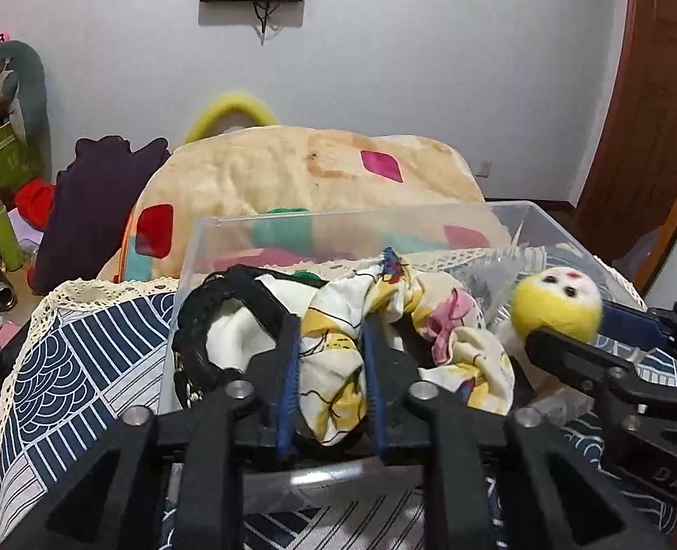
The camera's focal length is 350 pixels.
camera-to-surface at (x=458, y=322) distance: 12 centimeters
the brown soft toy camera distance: brown soft toy not found
the yellow ball toy depth: 13 centimeters
